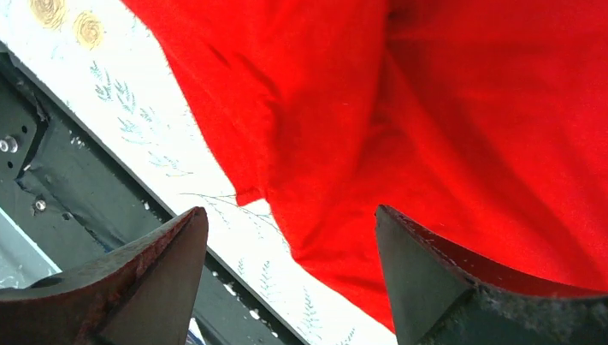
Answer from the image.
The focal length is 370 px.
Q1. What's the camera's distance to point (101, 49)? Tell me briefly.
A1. The camera is separated from point (101, 49) by 251 millimeters.

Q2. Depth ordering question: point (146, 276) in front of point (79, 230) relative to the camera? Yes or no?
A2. Yes

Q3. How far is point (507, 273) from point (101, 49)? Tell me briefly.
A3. The vector from point (507, 273) to point (101, 49) has a length of 274 millimeters.

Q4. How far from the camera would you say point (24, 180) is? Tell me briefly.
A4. Point (24, 180) has a depth from the camera of 305 millimeters.

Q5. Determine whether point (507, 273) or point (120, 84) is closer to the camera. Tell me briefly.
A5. Of point (507, 273) and point (120, 84), the one in front from the camera's view is point (507, 273).

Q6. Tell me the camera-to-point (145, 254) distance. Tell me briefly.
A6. Point (145, 254) sits 92 millimeters from the camera.

